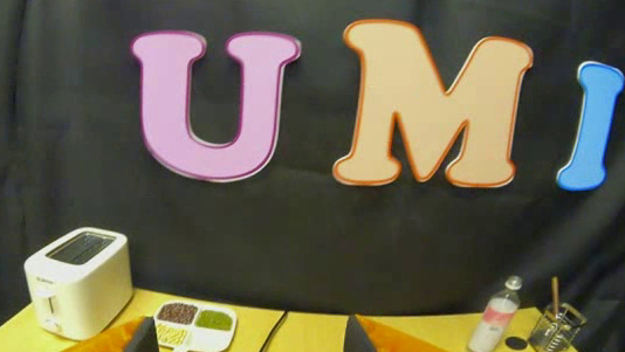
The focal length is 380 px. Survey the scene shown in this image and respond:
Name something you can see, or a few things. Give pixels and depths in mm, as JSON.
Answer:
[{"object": "toaster", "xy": [77, 282], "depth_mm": 476}, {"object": "tray", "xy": [196, 325], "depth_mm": 616}, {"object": "bottle", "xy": [495, 316], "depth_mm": 550}]

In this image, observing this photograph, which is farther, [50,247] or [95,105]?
[95,105]

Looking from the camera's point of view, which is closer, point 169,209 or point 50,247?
point 50,247

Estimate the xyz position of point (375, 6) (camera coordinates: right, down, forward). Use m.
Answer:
(0.120, -0.331, 0.586)

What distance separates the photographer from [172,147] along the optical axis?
0.634 m

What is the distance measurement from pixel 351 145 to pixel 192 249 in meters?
0.375

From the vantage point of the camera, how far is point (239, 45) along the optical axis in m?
0.591

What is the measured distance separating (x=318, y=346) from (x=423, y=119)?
1.611ft

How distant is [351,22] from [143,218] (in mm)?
564

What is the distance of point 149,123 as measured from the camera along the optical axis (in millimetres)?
620

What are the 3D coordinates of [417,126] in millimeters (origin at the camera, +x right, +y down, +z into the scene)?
(180, -92, 614)

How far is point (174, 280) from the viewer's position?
700mm

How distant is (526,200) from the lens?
66.8 centimetres

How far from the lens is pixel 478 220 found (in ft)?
2.279

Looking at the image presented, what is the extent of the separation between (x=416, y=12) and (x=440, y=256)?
1.714 ft

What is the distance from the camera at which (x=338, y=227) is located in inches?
26.95

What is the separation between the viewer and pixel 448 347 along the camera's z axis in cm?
62.9

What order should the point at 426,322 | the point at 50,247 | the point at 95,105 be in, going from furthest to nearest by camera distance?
1. the point at 426,322
2. the point at 95,105
3. the point at 50,247
